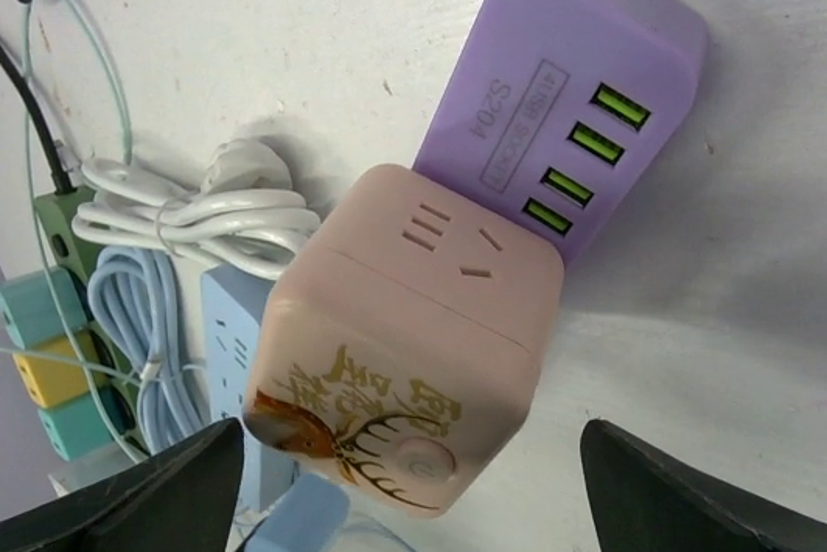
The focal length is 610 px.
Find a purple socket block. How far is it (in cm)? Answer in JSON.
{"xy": [552, 38], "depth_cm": 12.7}
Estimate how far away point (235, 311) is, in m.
0.251
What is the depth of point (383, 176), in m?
0.142
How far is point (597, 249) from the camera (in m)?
0.181
